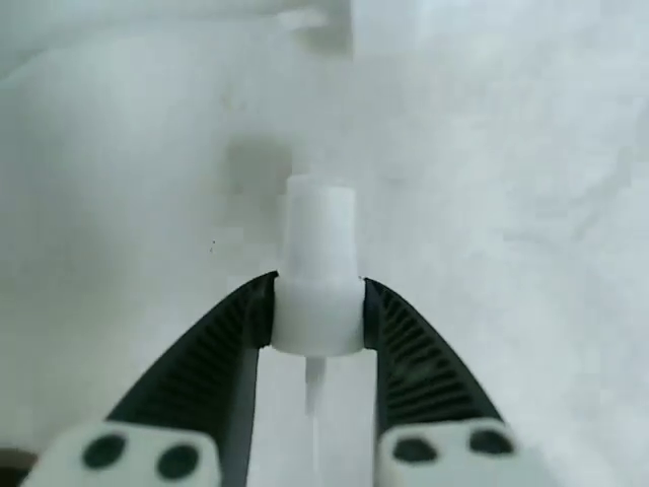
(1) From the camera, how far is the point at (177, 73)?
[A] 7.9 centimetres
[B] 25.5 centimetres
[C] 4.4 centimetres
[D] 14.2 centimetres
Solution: [D] 14.2 centimetres
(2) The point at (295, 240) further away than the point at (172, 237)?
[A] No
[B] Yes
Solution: [A] No
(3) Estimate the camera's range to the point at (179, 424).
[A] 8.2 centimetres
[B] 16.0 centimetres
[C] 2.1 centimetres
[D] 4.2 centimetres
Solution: [A] 8.2 centimetres
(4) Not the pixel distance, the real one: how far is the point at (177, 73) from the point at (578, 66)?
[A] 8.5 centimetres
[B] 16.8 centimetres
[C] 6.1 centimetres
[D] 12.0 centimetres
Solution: [D] 12.0 centimetres
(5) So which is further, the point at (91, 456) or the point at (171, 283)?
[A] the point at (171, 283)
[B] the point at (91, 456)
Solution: [A] the point at (171, 283)
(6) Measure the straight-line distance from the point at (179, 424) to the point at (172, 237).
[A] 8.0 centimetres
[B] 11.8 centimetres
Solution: [A] 8.0 centimetres
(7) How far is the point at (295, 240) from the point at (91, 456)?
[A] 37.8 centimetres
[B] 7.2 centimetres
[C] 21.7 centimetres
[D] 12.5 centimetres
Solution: [B] 7.2 centimetres
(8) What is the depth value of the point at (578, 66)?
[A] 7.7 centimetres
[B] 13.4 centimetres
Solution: [B] 13.4 centimetres
